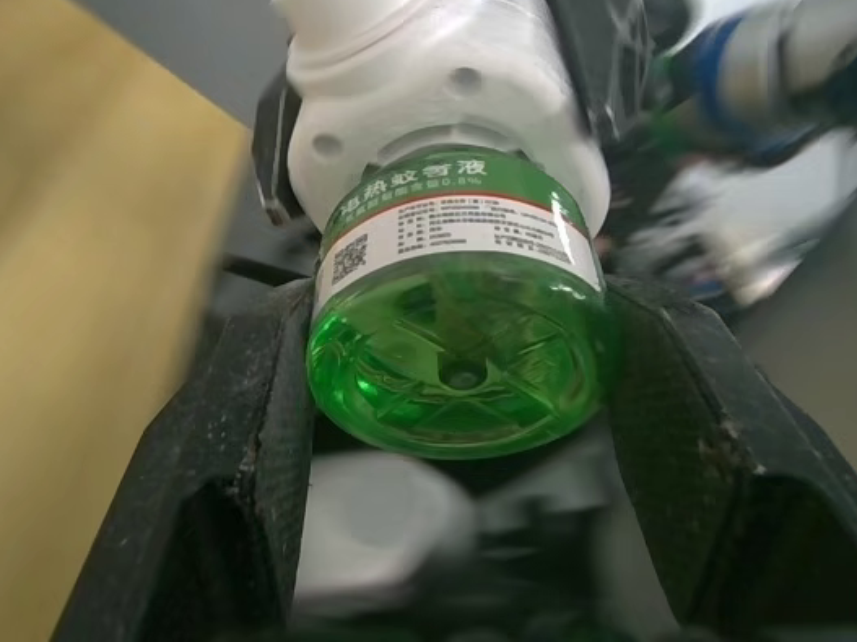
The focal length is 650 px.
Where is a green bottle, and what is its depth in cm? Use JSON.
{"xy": [456, 334], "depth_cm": 8.3}
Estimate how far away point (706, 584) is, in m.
0.07
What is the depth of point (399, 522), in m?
0.39
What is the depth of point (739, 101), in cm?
29.7
